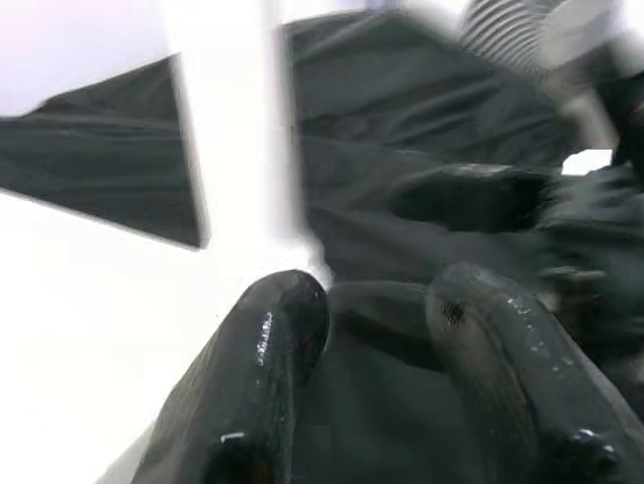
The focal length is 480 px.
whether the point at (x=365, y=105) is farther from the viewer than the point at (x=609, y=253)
Yes
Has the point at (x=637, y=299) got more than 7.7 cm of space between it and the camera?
Yes
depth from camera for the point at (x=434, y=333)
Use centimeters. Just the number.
9.5
